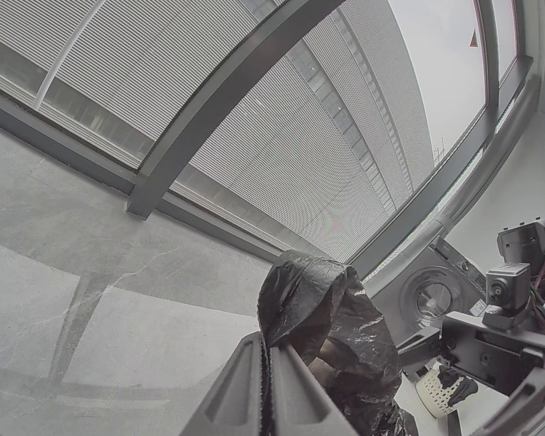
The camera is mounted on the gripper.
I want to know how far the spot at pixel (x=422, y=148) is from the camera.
Around 1.150 m
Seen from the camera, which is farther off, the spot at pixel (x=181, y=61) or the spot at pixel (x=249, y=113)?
The spot at pixel (x=249, y=113)
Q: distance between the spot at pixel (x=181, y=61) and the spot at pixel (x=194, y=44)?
Around 0.058 m
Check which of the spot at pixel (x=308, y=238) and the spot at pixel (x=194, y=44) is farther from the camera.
The spot at pixel (x=308, y=238)
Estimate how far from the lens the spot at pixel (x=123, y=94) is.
Around 0.494 m
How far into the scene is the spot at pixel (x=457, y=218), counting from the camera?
Around 1.342 m
